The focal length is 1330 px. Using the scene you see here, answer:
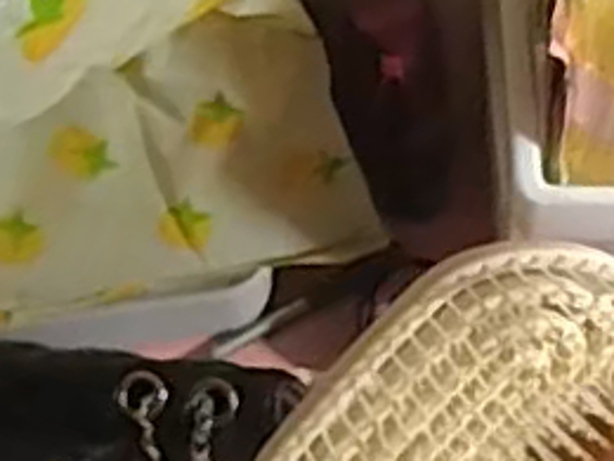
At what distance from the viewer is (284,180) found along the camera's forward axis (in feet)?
2.065

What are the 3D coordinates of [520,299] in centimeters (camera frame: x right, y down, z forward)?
(4.8, 1.5, 29.6)

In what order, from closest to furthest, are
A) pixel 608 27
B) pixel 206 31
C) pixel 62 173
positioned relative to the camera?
pixel 608 27 → pixel 206 31 → pixel 62 173

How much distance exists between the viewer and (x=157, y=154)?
0.614 meters

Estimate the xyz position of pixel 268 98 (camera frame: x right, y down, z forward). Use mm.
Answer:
(-17, -59, 596)

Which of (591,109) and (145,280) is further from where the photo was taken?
(145,280)

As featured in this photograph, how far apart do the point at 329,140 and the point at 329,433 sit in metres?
0.329

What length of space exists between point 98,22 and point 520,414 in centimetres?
17.4

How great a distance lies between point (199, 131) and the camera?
0.603 meters

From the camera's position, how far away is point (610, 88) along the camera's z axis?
465mm

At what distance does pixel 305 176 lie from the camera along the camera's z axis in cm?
63.0

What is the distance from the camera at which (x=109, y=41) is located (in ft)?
1.347

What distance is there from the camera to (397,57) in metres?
0.604

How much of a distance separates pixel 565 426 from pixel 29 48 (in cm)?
18.1

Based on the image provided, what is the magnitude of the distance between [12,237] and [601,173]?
287mm

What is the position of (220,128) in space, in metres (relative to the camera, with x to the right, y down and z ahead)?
(-0.038, -0.046, 0.601)

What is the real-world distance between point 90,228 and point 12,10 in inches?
11.23

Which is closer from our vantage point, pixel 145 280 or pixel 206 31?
pixel 206 31

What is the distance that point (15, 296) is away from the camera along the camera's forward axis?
0.657 metres

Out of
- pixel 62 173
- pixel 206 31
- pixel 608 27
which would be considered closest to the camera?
pixel 608 27

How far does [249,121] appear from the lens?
0.600 meters

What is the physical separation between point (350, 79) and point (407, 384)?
32.2 centimetres

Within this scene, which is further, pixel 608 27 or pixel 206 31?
pixel 206 31
